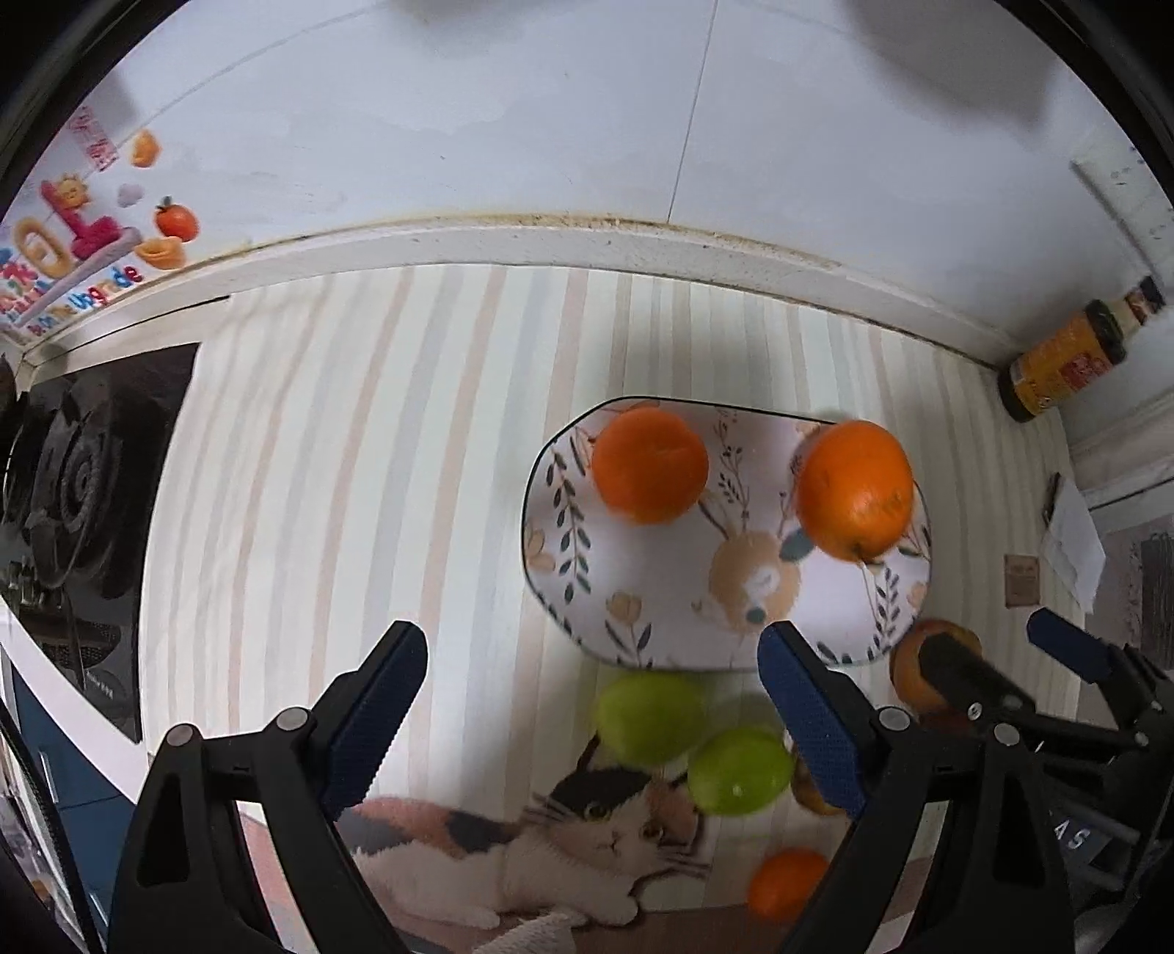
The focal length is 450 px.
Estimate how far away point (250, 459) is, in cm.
27.9
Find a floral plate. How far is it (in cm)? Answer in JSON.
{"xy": [660, 587], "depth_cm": 26.0}
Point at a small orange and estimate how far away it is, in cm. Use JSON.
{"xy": [650, 464], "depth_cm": 22.6}
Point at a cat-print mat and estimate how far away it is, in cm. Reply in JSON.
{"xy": [557, 843], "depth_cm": 22.5}
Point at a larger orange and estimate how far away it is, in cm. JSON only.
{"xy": [855, 489], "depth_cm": 20.9}
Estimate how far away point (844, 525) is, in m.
0.215
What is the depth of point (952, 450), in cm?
30.1
